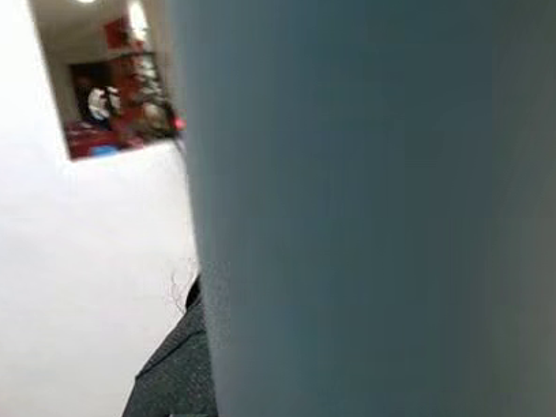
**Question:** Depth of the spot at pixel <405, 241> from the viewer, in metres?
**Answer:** 0.053 metres.

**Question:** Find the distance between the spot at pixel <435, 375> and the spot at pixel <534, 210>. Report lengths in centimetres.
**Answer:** 2.1 centimetres.

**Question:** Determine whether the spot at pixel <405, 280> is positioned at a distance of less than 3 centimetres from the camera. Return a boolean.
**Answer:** False

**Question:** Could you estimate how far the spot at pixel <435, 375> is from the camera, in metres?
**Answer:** 0.058 metres.

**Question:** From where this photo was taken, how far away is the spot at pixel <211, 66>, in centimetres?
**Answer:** 5.5 centimetres.

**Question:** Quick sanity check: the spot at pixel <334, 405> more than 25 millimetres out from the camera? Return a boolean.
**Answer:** True

